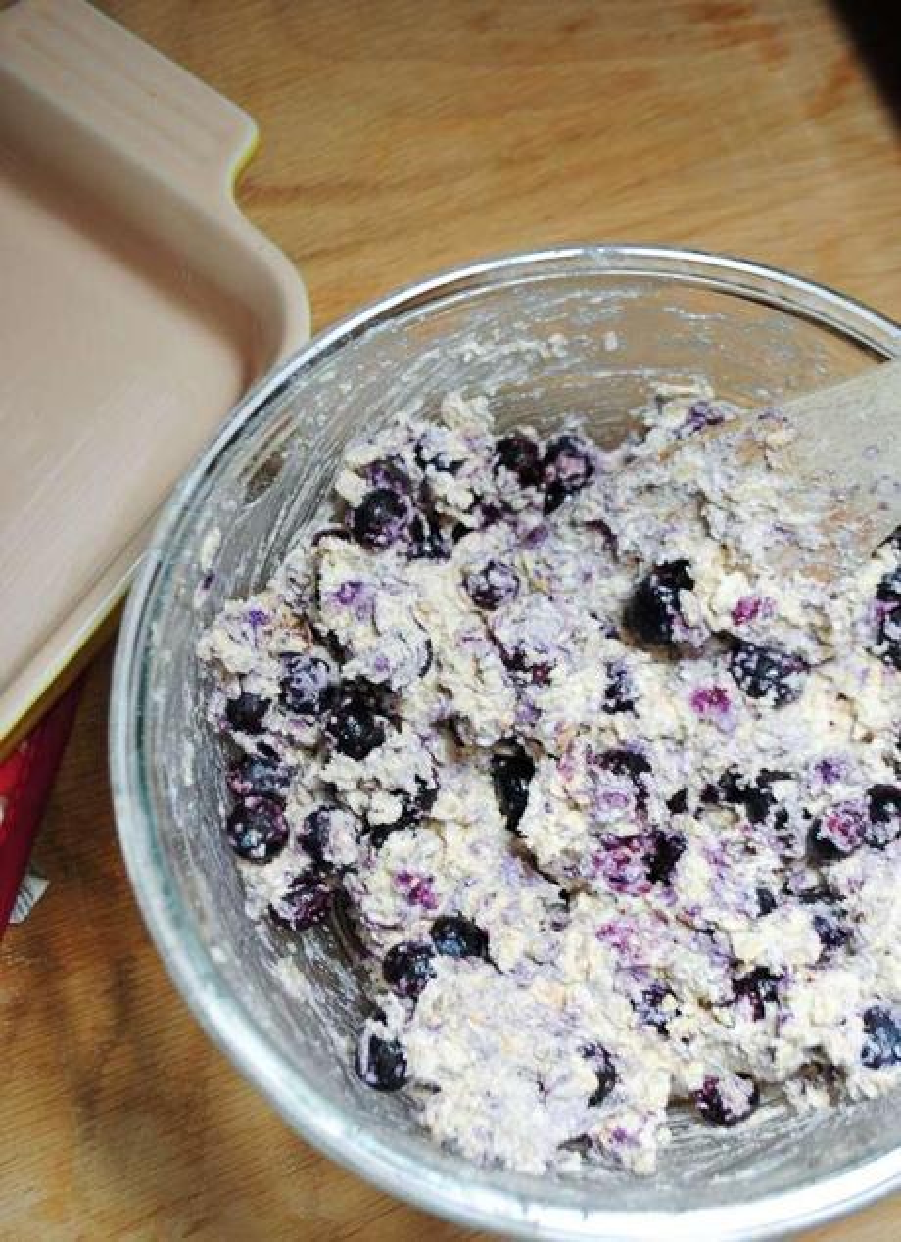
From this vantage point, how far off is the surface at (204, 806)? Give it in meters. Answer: ~0.39 meters
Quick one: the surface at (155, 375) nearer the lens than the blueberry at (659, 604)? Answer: no
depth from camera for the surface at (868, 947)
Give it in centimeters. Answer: ~38 centimeters
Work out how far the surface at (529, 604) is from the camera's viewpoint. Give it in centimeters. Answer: ~40 centimeters
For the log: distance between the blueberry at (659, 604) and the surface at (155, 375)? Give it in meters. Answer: ~0.15 meters
